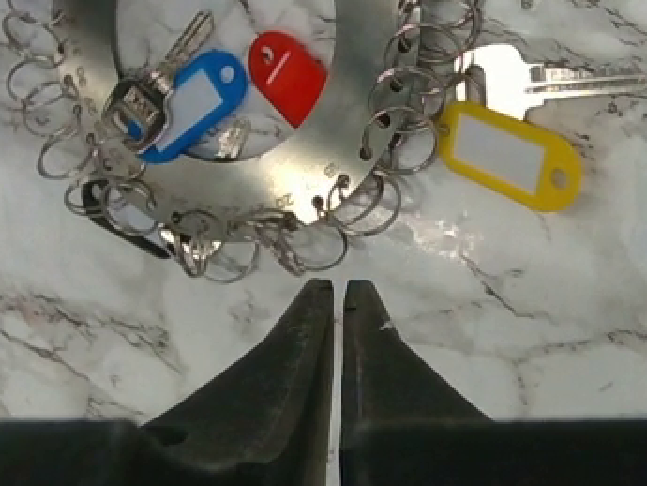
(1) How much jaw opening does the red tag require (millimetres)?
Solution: 28mm
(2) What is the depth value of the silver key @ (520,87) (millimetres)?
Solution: 210mm
